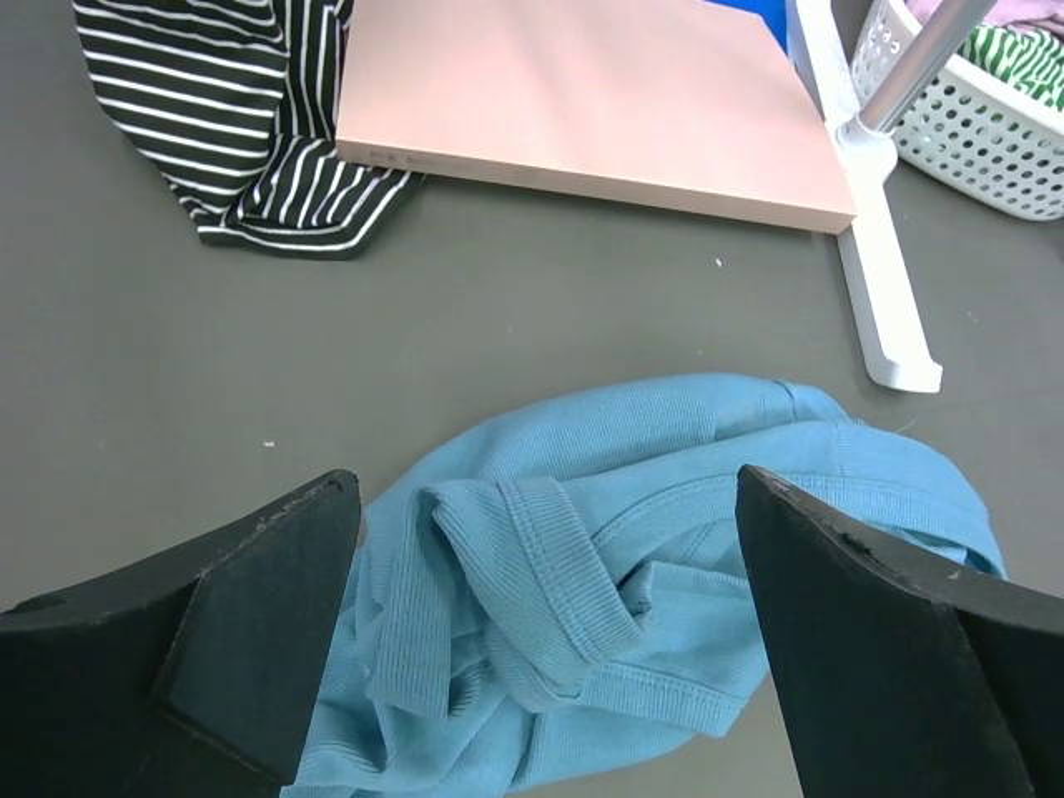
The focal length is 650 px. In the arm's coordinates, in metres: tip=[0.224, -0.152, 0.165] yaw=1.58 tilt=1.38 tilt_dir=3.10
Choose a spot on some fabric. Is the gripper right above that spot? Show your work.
Fabric: pixel (549, 622)
Going straight down, the gripper lands at: (507, 544)
Gap right in the picture ≈ 0.014 m
Gap up in the picture ≈ -0.021 m
Picture right, in the arm's axes = (cos(yaw), sin(yaw)) = (cos(1.58), sin(1.58)) = (-0.009, 1.000)
Picture up, in the arm's axes = (-sin(yaw), cos(yaw)) = (-1.000, -0.009)
Move = gap right × picture right + gap up × picture up = 0.014 × (-0.009, 1.000) + (-0.021) × (-1.000, -0.009) = (0.021, 0.014) m
Goal = tip + move = (0.224, -0.152) + (0.021, 0.014) = (0.245, -0.138) m
Length of the move = √(0.021² + 0.014²) = 0.025 m
Lined up (within 0.02 m)? 0.025 ≥ 0.02, so no
